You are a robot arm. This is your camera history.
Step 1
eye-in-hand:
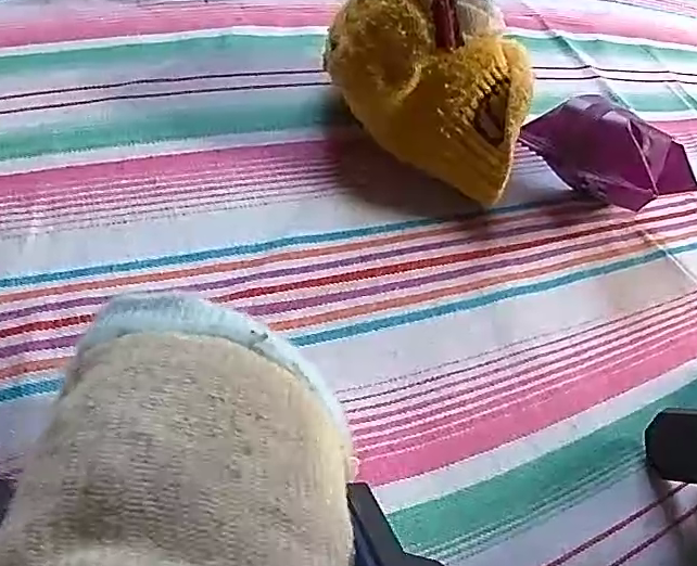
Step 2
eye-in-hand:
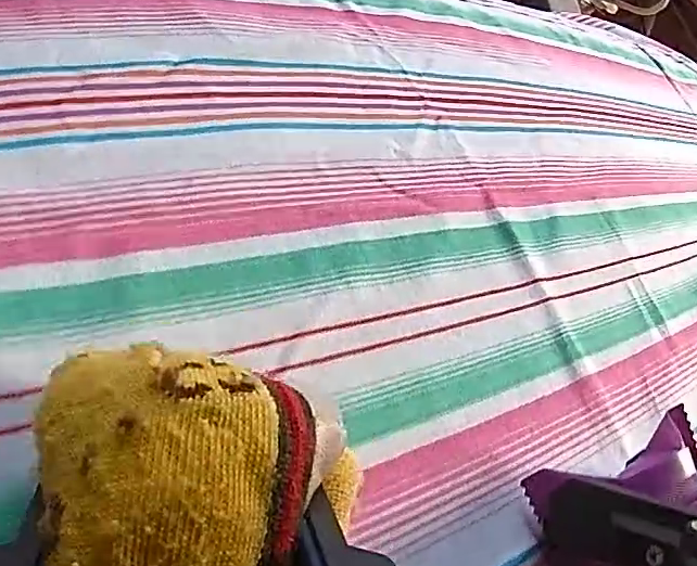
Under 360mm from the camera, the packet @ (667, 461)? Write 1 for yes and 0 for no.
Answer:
1
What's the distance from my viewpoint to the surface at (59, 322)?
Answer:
139mm
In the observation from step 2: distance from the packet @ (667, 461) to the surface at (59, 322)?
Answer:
164mm
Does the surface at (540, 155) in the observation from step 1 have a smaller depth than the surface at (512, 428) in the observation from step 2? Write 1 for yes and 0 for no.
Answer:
0
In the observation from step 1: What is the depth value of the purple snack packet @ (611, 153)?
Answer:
207mm
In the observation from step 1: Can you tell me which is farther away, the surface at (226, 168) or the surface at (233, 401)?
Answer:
the surface at (226, 168)
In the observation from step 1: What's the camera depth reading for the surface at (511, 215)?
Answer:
214mm
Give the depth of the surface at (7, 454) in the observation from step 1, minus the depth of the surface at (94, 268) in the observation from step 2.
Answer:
-35mm
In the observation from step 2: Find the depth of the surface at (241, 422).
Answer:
96mm
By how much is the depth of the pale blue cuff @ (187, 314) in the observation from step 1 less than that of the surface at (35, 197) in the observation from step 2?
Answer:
47mm
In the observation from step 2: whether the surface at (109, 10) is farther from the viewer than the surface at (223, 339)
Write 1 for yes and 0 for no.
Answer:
1
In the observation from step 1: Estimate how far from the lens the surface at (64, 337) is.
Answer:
138mm
